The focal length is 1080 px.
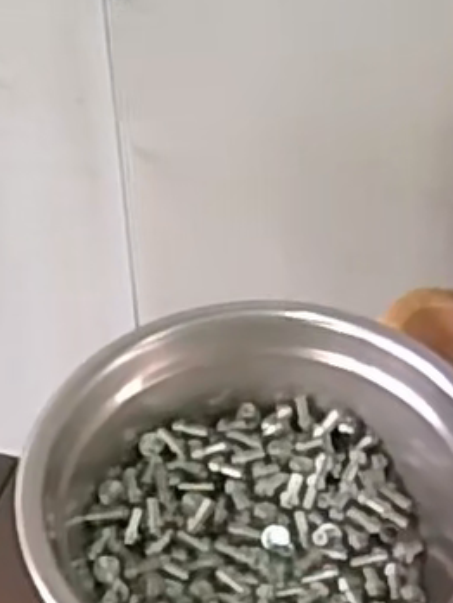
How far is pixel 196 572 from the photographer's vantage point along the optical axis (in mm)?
397

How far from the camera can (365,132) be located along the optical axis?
2.496 feet

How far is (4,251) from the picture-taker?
0.947 meters

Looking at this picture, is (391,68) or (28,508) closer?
(28,508)

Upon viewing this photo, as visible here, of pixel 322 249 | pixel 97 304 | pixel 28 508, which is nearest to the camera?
pixel 28 508

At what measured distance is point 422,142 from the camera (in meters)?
0.770

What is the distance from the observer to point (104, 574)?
0.396 meters

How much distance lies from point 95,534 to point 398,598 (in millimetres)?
117

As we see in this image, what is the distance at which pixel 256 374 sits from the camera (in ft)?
1.541

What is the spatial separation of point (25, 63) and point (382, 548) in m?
0.517

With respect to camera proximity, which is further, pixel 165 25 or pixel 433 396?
pixel 165 25

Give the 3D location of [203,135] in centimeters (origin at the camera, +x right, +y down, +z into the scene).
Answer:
(-1.7, -12.0, 80.4)

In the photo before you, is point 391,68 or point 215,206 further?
point 215,206

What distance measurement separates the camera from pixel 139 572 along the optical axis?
39.4cm

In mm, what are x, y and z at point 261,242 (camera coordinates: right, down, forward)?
(28, -45, 843)

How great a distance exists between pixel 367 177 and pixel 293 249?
8.9 centimetres

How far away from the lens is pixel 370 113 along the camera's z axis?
0.753m

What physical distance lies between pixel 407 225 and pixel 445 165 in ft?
0.171

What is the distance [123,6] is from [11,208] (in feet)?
0.748

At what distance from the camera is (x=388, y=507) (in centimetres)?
42.4

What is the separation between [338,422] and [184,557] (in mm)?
87

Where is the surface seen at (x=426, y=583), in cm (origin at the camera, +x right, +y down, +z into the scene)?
(7.7, 10.9, 41.0)

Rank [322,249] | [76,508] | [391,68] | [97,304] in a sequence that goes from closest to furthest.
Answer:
1. [76,508]
2. [391,68]
3. [322,249]
4. [97,304]
